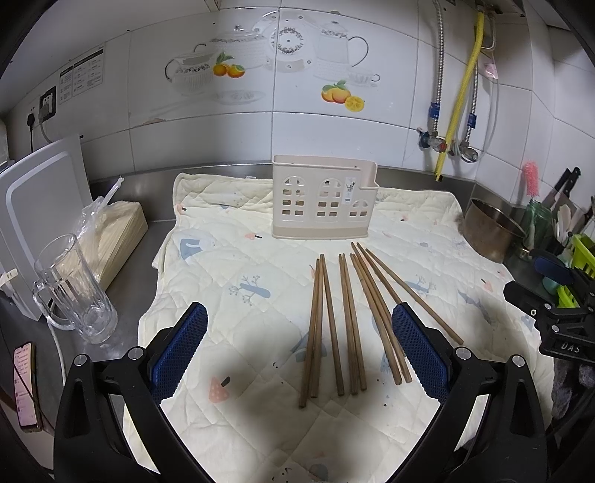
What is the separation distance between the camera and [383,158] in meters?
0.51

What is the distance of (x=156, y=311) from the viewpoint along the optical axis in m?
0.25

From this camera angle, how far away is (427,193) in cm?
54.7

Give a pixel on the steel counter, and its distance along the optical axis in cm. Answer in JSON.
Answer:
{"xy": [141, 256], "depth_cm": 36.3}

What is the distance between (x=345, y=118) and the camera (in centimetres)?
44.6

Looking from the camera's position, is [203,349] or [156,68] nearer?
[203,349]

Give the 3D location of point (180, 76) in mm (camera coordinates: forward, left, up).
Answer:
(330, 244, 334)

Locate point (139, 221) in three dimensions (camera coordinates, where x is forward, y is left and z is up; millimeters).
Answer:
(396, 337, 40)

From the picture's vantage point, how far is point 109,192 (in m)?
0.30

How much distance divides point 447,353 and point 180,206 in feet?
1.64

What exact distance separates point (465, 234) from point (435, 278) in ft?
0.75

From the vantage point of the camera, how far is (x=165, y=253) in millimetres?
337

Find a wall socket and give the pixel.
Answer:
(46, 108)

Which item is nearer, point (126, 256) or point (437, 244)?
point (126, 256)

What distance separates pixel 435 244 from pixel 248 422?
0.48 m

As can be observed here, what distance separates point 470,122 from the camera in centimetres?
43.0

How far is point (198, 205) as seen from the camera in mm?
446

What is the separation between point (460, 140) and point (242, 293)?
2.167ft
